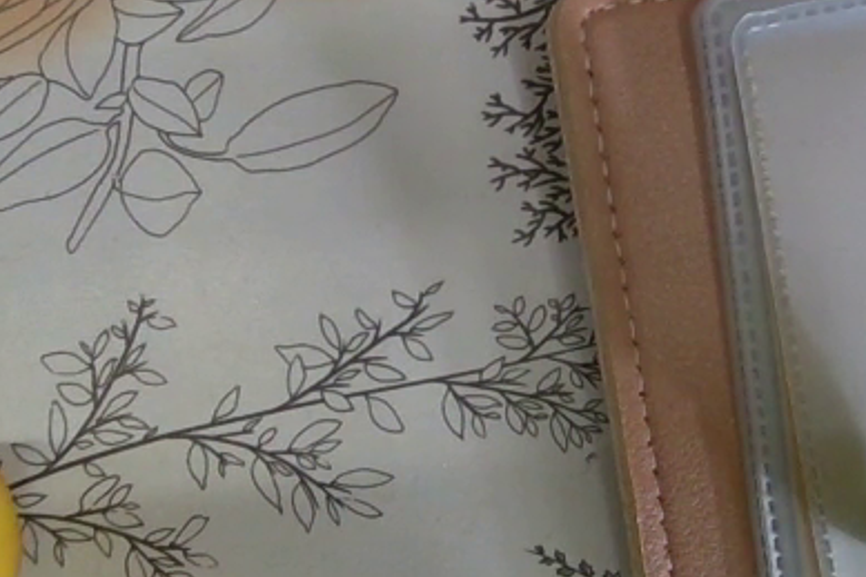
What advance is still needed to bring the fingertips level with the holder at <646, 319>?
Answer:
~0.009 metres
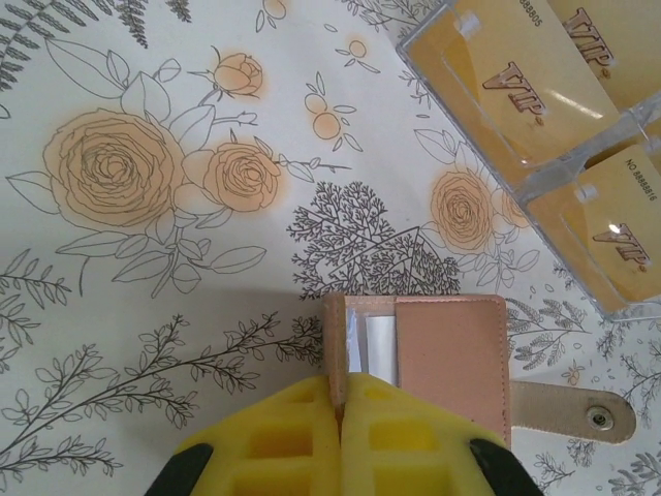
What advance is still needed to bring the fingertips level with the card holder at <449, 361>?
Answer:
~0.059 metres
